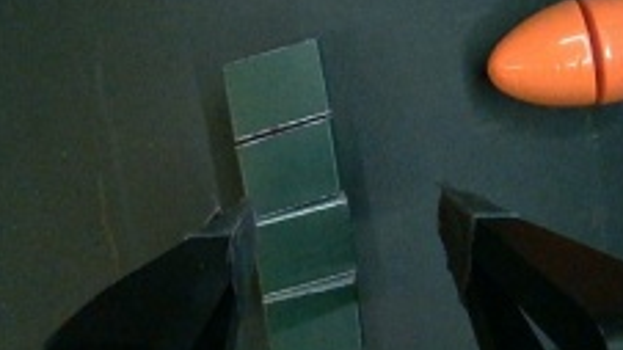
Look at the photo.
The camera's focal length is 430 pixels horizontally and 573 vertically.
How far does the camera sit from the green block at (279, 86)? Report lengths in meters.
around 0.156 m
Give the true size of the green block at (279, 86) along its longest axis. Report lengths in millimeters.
around 33 mm
